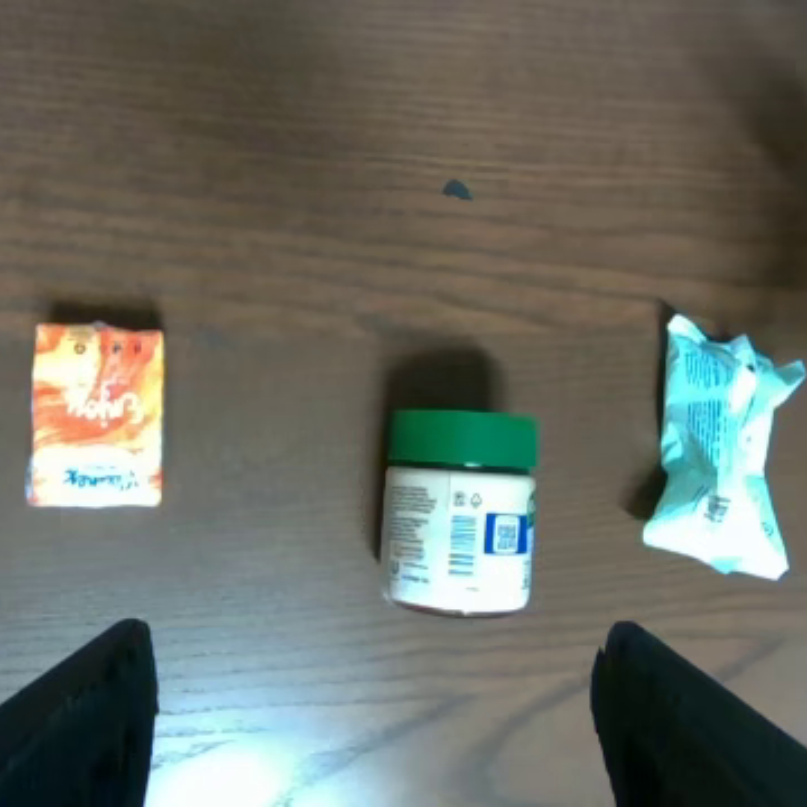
Question: Compute the distance between the fingertips and the white pack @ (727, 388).
Answer: Around 0.345 metres

Question: Compute the lateral displacement of the orange box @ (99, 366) from the center of the fingertips.
Answer: Left: 0.111 metres

Question: Relative to the gripper, is the jar on the left? Write 1 for yes and 0 for no.
Answer: 0

Question: How far in front of the tool tip does the jar sit along the gripper's pointing direction, ignoring sideways offset?
Answer: Around 0.175 metres

Question: How far must I push the gripper forward so the fingertips line up with the orange box?
Answer: Around 0.204 metres

